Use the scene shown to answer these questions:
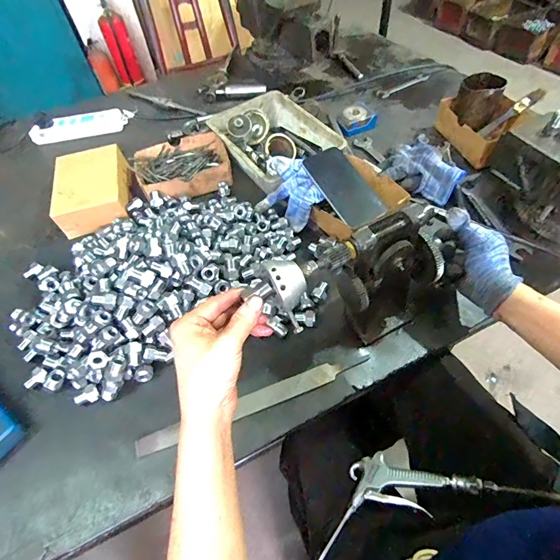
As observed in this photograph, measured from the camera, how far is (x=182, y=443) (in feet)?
0.93

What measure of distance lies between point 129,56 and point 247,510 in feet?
7.58

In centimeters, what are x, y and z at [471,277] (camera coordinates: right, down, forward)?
(24.1, -0.4, 45.2)

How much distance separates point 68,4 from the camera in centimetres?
186.5

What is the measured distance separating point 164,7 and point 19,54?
0.83 m

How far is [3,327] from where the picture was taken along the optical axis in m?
0.53

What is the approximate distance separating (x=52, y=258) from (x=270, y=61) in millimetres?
756

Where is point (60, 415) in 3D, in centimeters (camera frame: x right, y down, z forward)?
(-28.1, 17.4, 46.0)

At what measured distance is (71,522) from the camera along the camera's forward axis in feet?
1.30

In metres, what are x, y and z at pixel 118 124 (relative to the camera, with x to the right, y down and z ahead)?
(-0.385, -0.371, 0.856)

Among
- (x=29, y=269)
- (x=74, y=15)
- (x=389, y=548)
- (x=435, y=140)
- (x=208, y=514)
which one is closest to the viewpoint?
(x=208, y=514)

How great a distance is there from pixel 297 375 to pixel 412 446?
8.92 inches

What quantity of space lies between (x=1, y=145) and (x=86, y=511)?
0.87m

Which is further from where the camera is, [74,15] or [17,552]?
[74,15]

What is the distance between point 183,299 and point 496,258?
393 mm

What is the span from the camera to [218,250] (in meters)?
0.53

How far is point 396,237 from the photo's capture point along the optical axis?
15.47 inches

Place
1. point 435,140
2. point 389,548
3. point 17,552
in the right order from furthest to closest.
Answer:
point 435,140 → point 389,548 → point 17,552

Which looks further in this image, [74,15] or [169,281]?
[74,15]

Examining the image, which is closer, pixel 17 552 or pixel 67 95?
pixel 17 552

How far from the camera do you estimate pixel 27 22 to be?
69.19 inches

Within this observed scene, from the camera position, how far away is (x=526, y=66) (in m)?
2.06

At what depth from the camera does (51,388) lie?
1.503ft
